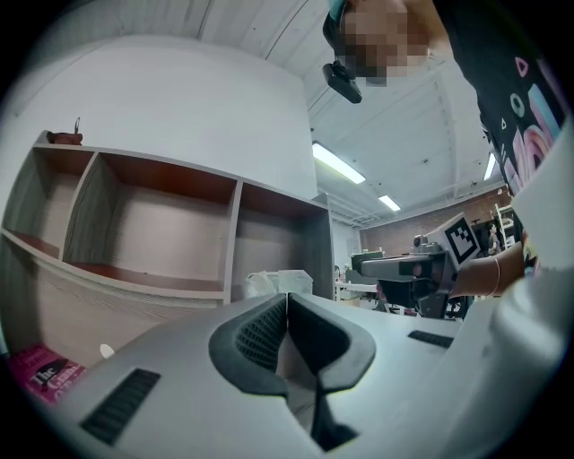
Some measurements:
For the point at (240, 286) versus the point at (274, 146), the deeper object is the point at (274, 146).
Between the point at (278, 226) and the point at (228, 237), the one that lies farther from the camera is the point at (278, 226).
Measured point to point, the point at (228, 237) and the point at (274, 146) are 19.0 inches apart.
The camera is separated from the point at (374, 170) by 104.3 inches.
The range from the camera to the point at (332, 147) is 86.2 inches.
The segment joining the point at (332, 147) and the point at (240, 286) has a length of 104.2 inches.
The 3D distance between the point at (278, 226) and the point at (374, 170) comes to 128.7 inches.
